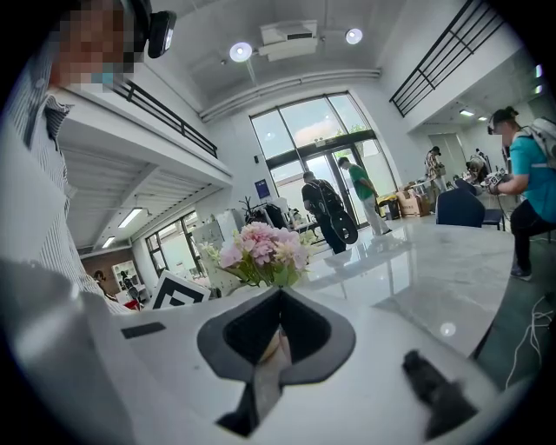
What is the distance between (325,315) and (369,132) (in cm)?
513.2

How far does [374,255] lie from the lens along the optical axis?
0.563 metres

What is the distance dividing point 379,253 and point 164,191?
400.1cm

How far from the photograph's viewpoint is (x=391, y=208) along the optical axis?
2.987m

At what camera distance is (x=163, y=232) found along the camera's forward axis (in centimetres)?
405.4

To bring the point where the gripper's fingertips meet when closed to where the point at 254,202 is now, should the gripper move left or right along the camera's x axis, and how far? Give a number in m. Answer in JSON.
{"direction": "left", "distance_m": 0.672}

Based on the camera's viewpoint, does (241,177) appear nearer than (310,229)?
No

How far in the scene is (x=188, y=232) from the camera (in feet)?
13.152

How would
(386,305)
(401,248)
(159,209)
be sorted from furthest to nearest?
1. (159,209)
2. (401,248)
3. (386,305)

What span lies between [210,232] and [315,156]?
3.533 m

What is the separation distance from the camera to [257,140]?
11.090 ft

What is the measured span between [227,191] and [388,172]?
195.97 inches

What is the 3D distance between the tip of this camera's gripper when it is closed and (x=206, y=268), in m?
3.898

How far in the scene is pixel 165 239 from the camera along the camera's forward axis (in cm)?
405.5

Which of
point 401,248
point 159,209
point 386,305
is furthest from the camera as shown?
point 159,209

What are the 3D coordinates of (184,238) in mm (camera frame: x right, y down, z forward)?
(-3376, 588, 3997)

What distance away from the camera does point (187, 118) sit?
2443 mm

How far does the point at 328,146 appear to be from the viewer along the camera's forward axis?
336.4 centimetres

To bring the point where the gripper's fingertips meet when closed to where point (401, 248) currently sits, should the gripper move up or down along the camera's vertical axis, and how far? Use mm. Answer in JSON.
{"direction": "down", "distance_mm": 74}

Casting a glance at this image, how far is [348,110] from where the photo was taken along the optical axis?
3.353 metres

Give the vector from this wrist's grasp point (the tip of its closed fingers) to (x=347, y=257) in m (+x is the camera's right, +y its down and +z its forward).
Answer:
(0.383, 0.147, 0.566)

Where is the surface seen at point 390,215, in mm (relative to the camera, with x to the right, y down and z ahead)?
(3085, -166, 3047)

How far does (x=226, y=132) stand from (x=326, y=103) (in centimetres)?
342.5

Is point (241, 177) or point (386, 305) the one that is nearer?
point (386, 305)

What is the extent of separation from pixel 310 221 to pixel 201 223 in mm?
2786

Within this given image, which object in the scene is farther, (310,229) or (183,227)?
(183,227)

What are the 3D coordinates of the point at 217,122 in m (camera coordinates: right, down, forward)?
(-2.019, -3.176, 3.380)
